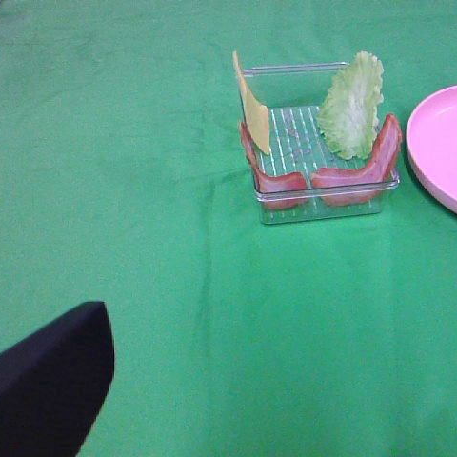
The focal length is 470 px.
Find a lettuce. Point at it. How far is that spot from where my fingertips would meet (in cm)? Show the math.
Where the fingertips would meet: pixel (295, 331), depth ≈ 12.1 cm
Lettuce: pixel (347, 119), depth ≈ 49.3 cm
Ahead = object depth - fingertip depth = 49.3 - 12.1 = 37.2 cm
Right of the fingertips ≈ 5.4 cm
Down from the fingertips ≈ -12.4 cm
Distance = √(ahead² + right² + down²) = √(37.2² + 5.4² + (-12.4)²) = 39.6 cm
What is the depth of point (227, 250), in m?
0.427
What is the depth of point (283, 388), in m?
0.353
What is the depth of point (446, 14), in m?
0.714
